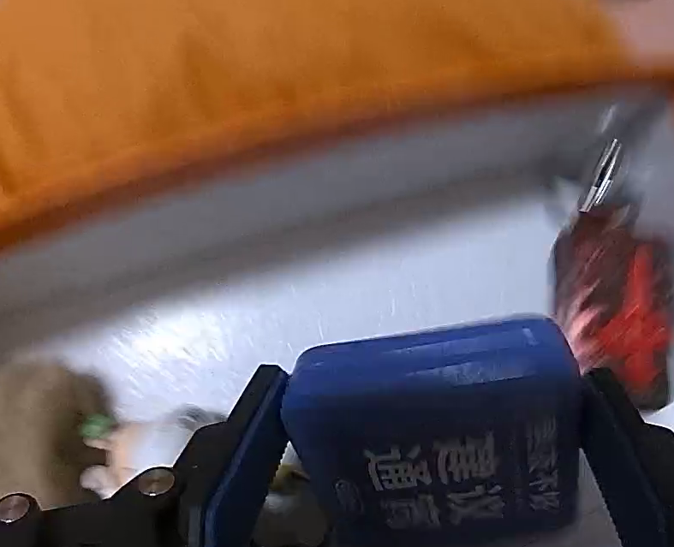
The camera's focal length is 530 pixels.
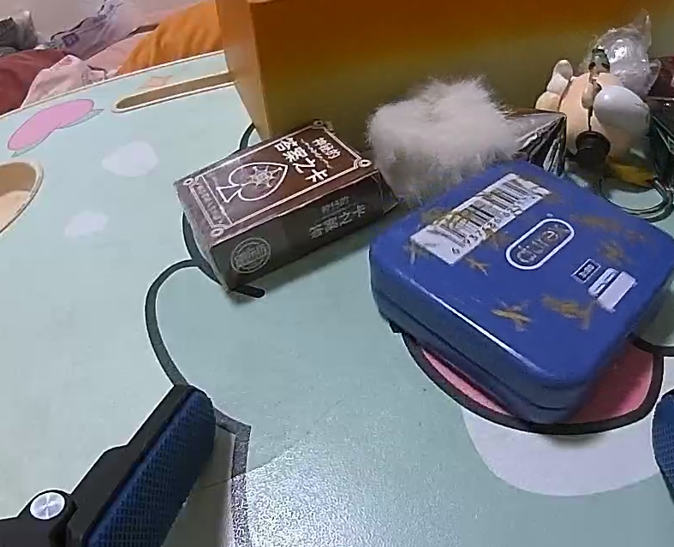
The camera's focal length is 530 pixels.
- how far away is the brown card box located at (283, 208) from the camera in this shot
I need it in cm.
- 14.8 centimetres
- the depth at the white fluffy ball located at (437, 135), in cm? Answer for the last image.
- 15.5 centimetres
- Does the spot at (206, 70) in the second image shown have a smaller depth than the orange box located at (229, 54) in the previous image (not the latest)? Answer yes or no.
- no
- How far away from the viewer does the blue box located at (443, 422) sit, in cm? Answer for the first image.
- 10.6 centimetres
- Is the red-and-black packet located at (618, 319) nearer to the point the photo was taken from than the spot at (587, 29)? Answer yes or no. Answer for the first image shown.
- yes
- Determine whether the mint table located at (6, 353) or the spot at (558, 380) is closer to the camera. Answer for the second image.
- the spot at (558, 380)
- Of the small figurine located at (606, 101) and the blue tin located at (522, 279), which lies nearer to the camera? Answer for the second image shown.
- the blue tin
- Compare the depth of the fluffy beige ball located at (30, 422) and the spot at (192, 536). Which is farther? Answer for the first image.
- the fluffy beige ball located at (30, 422)
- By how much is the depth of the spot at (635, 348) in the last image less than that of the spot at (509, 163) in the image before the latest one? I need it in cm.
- 2.9 centimetres
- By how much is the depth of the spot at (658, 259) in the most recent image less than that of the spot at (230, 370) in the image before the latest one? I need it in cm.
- 3.9 centimetres
